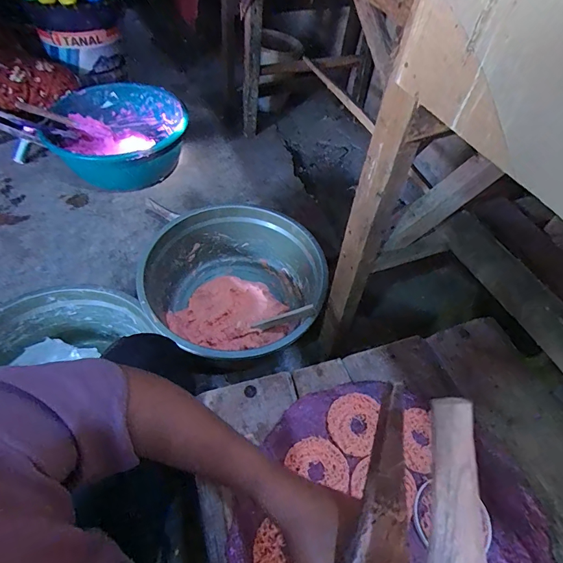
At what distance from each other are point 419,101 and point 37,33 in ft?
4.115

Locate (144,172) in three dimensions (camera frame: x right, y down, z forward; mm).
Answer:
(-429, -342, 1203)

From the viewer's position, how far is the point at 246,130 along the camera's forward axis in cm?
165.7

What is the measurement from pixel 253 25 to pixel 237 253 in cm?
78.8

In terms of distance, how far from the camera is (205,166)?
1.420 meters

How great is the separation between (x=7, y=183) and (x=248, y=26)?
926 millimetres

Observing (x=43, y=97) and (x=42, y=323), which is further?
(x=43, y=97)

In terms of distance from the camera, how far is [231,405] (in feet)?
1.753

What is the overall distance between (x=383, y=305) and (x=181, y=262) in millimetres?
550

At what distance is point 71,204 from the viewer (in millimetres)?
1185

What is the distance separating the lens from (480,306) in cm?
79.7

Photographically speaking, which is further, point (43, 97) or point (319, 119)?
point (319, 119)

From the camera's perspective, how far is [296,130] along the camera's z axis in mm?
1579

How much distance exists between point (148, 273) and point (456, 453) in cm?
77.7

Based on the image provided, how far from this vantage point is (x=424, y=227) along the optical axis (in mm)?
700

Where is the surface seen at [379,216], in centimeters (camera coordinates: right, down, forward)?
(15.3, -10.0, 59.7)

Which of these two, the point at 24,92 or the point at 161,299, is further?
the point at 24,92

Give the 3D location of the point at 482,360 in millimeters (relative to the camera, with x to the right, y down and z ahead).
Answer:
(307, 120, 587)

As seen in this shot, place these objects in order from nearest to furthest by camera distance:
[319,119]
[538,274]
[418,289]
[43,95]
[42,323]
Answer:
[538,274] < [42,323] < [418,289] < [43,95] < [319,119]

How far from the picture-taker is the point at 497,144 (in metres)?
0.360

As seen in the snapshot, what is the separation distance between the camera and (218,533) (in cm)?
44.5

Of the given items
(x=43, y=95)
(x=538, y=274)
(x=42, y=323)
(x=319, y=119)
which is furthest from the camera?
(x=319, y=119)

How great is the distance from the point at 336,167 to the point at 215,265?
78.6 cm
